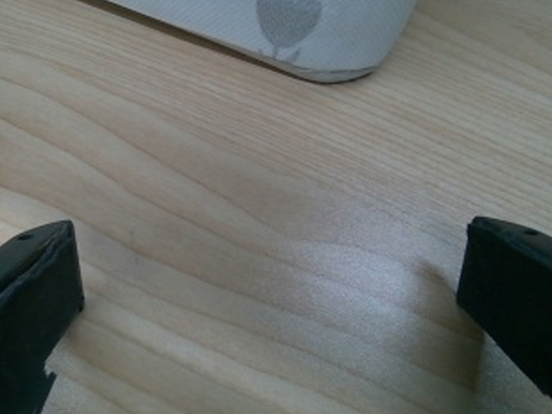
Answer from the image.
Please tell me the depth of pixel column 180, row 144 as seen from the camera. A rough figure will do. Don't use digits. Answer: twelve centimetres
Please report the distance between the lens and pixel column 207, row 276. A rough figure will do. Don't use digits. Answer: ten centimetres
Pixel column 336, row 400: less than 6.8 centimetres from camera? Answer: nope
